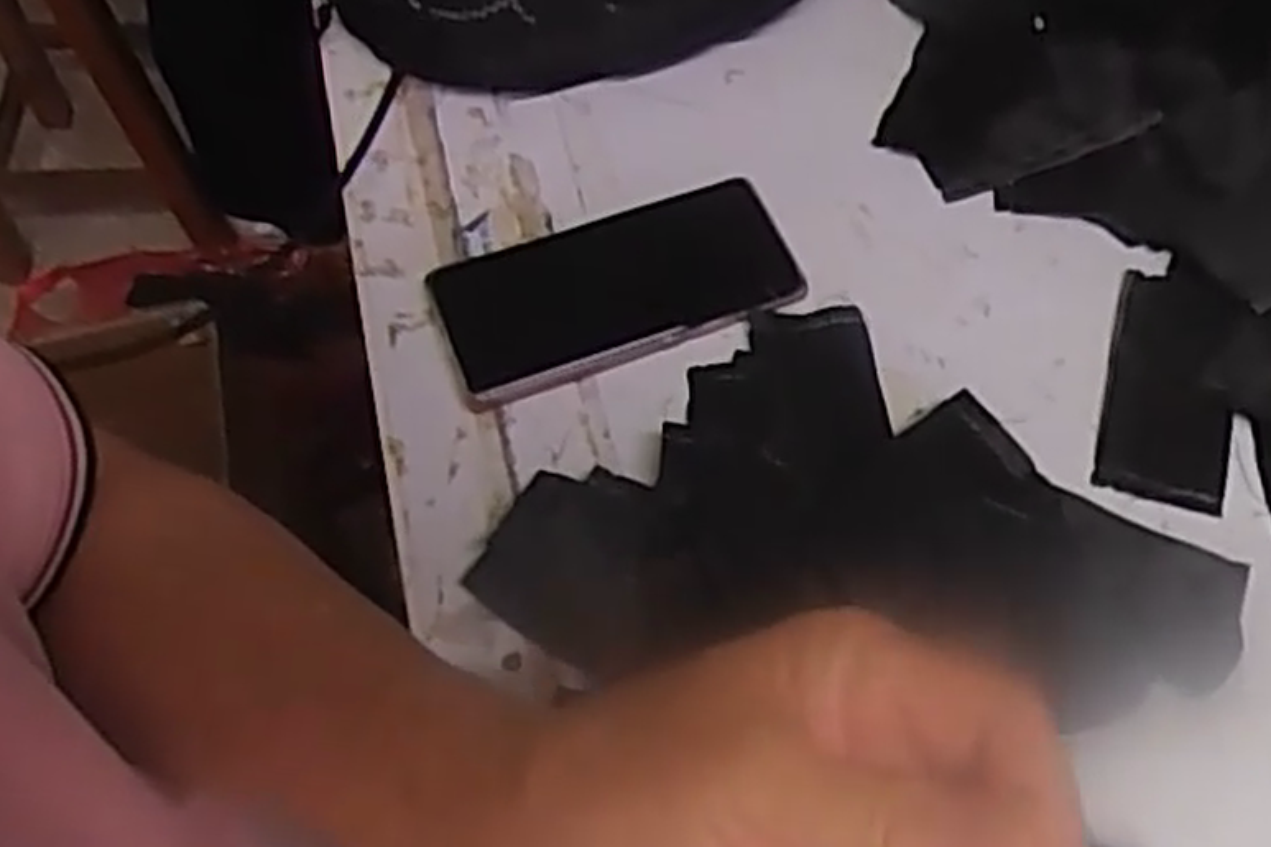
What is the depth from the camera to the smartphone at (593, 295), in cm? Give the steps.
Edges: (449, 345), (782, 234)
Actual span parallel to the image plane ≈ 16.0 cm
Apparent span = √((782 - 449)² + (345 - 234)²) = 351 px
Focal length ≈ 1230 px
Distance = focal length · actual span / apparent span = 1230 · 16.0 / 351 = 56.1 cm
